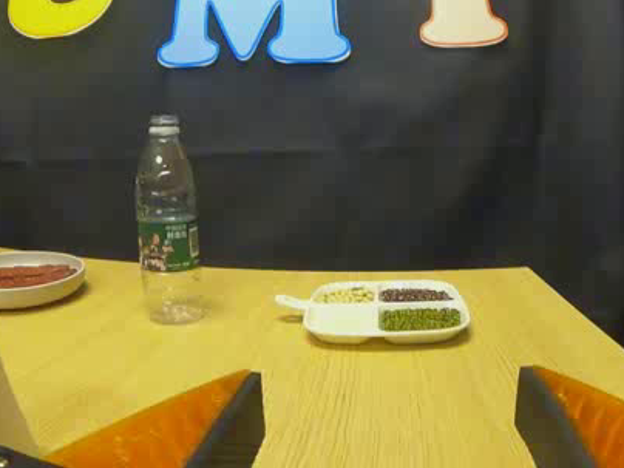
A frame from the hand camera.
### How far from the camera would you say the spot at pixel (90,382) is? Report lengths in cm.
35 cm or so.

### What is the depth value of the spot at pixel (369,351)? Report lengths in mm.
The depth is 410 mm.

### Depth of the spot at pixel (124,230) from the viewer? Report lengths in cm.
86 cm, roughly.

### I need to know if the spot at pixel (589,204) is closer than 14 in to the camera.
No

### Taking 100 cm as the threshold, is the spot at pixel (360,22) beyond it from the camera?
No

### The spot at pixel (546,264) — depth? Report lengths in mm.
Around 816 mm.

